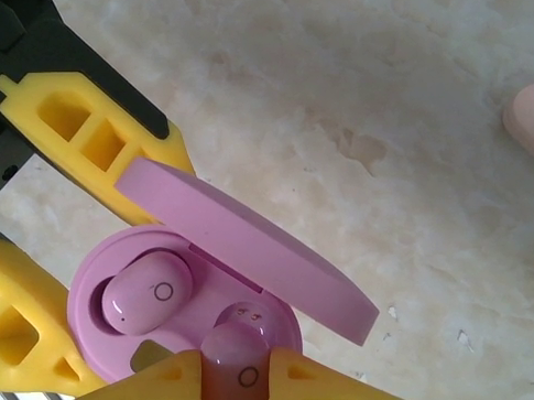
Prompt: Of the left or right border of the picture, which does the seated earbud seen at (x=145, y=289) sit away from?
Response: right

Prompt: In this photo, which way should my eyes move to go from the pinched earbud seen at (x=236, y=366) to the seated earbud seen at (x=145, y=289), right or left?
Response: left

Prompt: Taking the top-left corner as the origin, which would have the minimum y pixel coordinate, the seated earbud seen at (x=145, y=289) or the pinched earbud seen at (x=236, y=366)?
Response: the seated earbud

